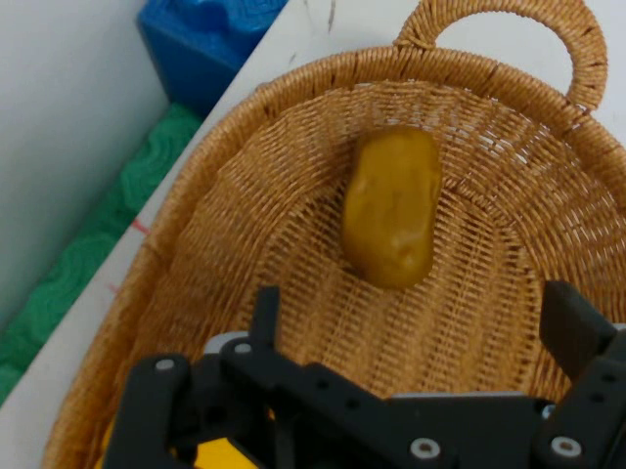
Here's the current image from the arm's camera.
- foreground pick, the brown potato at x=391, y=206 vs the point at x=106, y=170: brown potato at x=391, y=206
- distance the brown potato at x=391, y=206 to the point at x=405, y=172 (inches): 0.8
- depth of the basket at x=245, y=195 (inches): 13.7
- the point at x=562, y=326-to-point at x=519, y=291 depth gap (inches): 7.4
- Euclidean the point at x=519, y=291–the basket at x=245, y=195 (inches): 6.8
